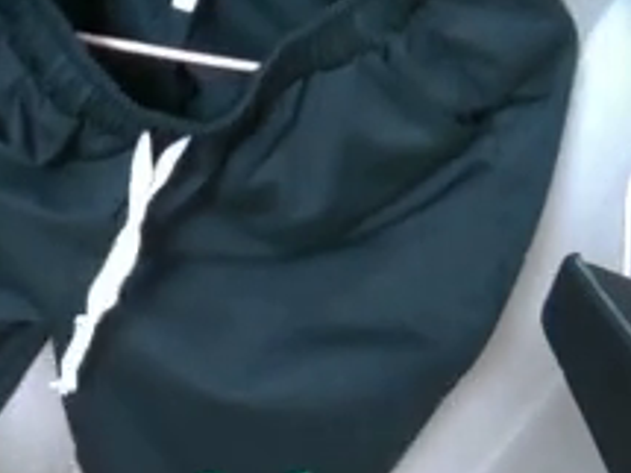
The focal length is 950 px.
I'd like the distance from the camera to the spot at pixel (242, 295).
63.2cm

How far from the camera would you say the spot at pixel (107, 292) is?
59.1cm

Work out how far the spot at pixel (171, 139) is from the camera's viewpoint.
52.9cm

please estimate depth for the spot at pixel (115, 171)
55.1cm

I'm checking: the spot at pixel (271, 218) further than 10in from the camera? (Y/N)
Y

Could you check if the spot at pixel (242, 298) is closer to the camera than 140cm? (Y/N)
Y

